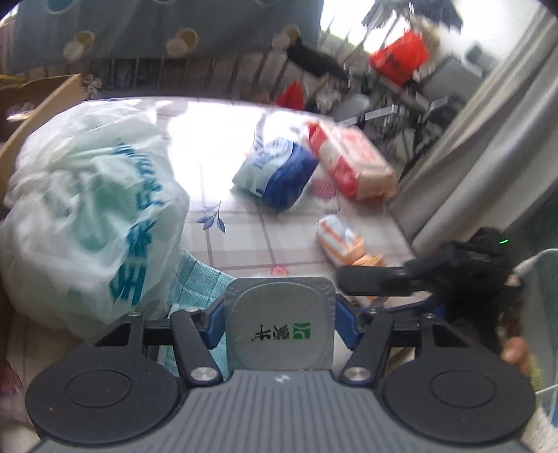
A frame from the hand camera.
the grey curtain @ (481, 156) z-depth (cm): 75.1
the small orange pack @ (340, 240) or the red-and-white pack @ (352, 160) in front: small orange pack
camera range to the surface at (169, 66) (cm): 114.9
camera depth of the yogurt cup @ (280, 324) (cm): 12.4
Distance (the yogurt cup @ (280, 324), the blue-and-white tissue pack @ (279, 171)) (cm): 25.4
depth to the checked floral cloth @ (241, 240) (cm): 30.9
estimated depth of the white plastic bag @ (91, 216) (cm): 13.8
